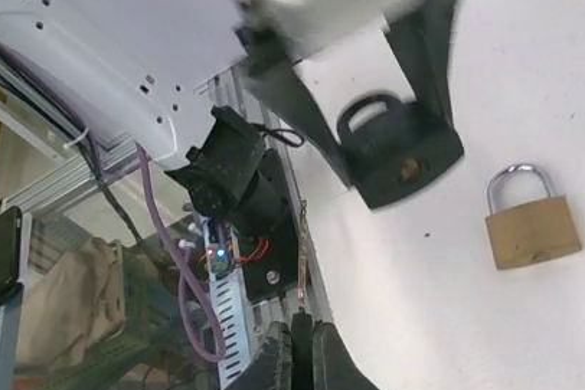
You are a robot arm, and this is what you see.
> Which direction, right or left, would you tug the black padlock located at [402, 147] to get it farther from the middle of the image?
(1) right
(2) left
(1)
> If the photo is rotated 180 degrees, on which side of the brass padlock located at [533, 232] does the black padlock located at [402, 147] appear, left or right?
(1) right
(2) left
(1)
